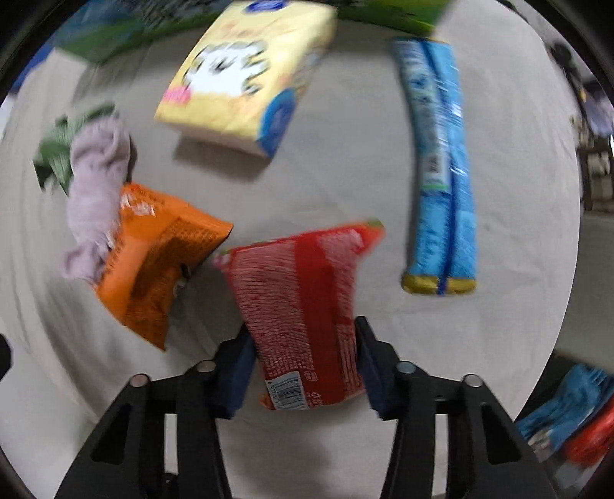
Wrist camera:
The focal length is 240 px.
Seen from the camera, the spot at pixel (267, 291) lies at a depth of 3.5 inches.
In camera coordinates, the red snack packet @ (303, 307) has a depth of 3.5 inches.
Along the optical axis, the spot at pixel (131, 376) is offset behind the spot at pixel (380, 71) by 1.4 inches.
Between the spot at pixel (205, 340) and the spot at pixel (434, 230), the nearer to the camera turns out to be the spot at pixel (434, 230).
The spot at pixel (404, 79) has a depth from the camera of 3.6 inches.
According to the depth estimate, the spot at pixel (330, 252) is 3.2 inches from the camera.
